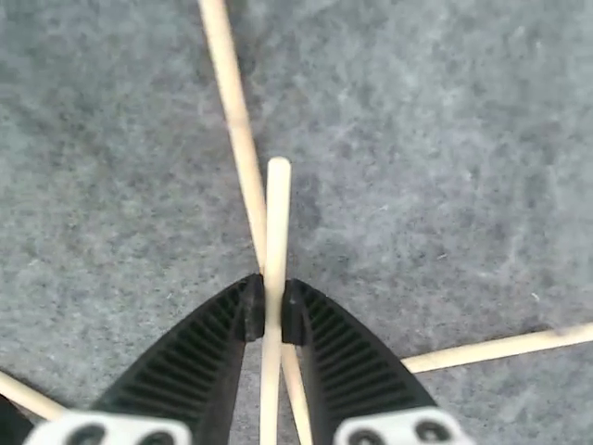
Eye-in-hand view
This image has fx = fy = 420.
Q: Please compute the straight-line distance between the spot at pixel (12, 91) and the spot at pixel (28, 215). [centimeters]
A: ~3.6 centimeters
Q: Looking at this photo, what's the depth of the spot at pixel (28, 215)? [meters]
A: ~0.125 meters
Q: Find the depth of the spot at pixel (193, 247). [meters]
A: ~0.129 meters
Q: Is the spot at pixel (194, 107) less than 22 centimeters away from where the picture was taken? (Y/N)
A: Y
